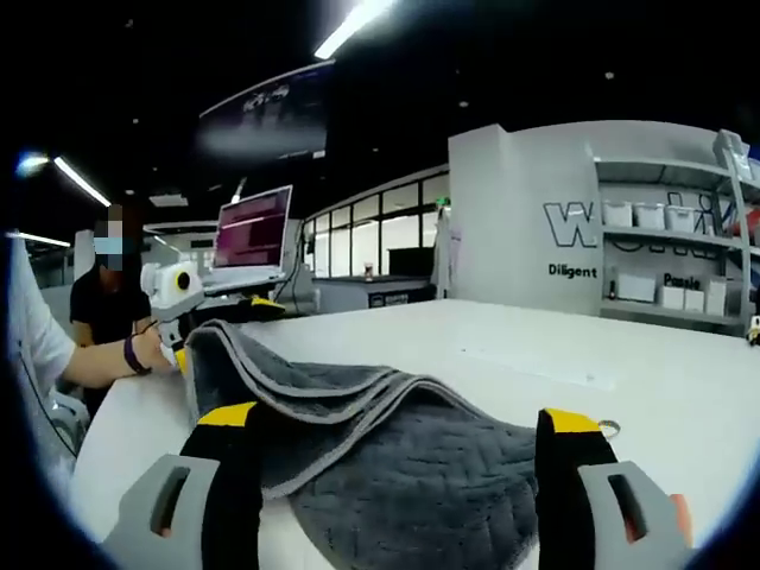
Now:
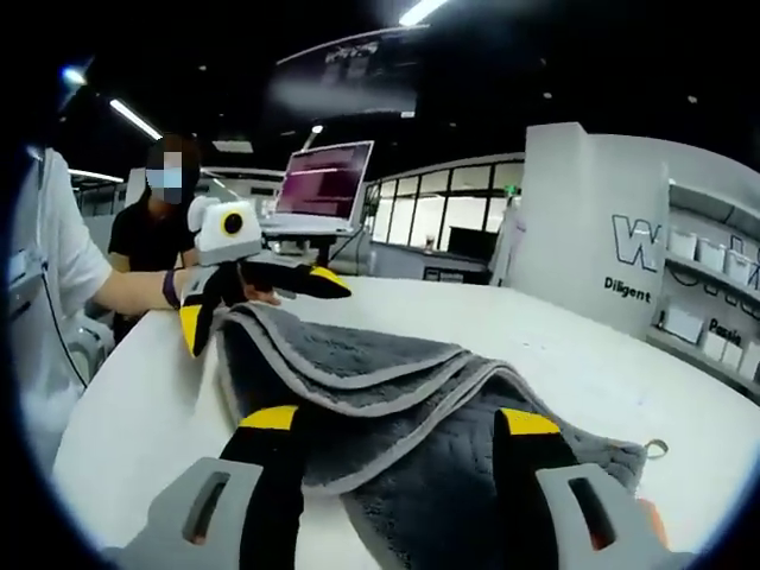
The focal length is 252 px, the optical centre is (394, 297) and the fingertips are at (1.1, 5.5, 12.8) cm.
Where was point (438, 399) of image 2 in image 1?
[360, 418]
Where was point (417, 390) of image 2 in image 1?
[344, 410]
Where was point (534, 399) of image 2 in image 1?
[462, 403]
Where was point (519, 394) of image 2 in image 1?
[446, 401]
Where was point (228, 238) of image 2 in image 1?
[181, 293]
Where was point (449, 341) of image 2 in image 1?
[379, 363]
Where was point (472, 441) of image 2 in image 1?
[396, 448]
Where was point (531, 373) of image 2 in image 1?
[464, 378]
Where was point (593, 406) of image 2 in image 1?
[532, 396]
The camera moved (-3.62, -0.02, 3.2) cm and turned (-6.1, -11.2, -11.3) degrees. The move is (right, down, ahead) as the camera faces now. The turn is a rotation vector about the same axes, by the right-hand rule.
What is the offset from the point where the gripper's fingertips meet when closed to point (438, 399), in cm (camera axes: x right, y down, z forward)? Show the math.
In image 1: (360, 418)
Lens distortion: too large to triangulate
Depth by eye ≈ 14.4 cm
Right of the camera ≈ 2.7 cm
Down from the camera ≈ 6.3 cm
Offset = (right, down, depth) − fingertips = (2.7, 6.3, 14.4) − (1.1, 5.5, 12.8) = (1.6, 0.8, 1.6) cm
Between the fingers? no
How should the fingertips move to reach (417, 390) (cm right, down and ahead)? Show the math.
In image 1: (344, 410)
Lens distortion: too large to triangulate
Depth by eye ≈ 14.2 cm
Right of the camera ≈ 1.3 cm
Down from the camera ≈ 5.5 cm
Offset = (right, down, depth) − fingertips = (1.3, 5.5, 14.2) − (1.1, 5.5, 12.8) = (0.2, 0.0, 1.4) cm
Between the fingers? maybe
